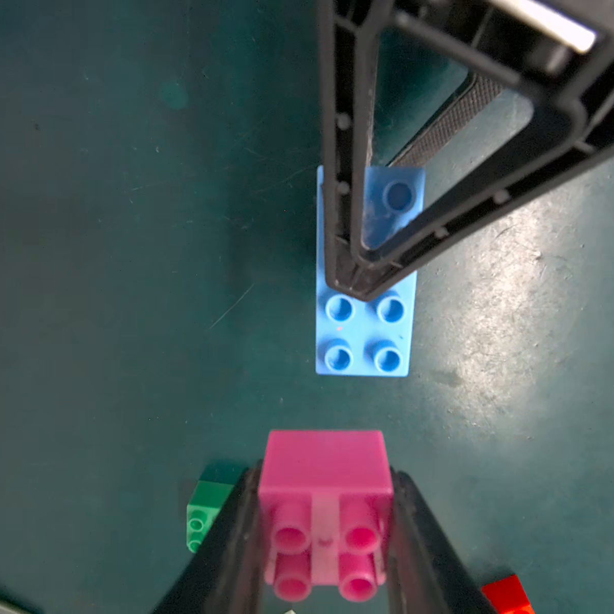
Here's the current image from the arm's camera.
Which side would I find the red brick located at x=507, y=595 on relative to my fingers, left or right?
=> right
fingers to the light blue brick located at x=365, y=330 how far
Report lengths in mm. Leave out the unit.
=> 52
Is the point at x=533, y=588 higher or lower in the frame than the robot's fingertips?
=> lower
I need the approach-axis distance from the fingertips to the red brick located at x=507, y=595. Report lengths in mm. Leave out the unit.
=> 61
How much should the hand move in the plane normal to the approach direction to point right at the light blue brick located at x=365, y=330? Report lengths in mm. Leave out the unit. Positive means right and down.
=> [13, -21]
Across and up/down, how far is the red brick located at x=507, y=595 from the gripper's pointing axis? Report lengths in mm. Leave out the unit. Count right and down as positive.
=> [121, 187]
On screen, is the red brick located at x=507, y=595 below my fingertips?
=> yes
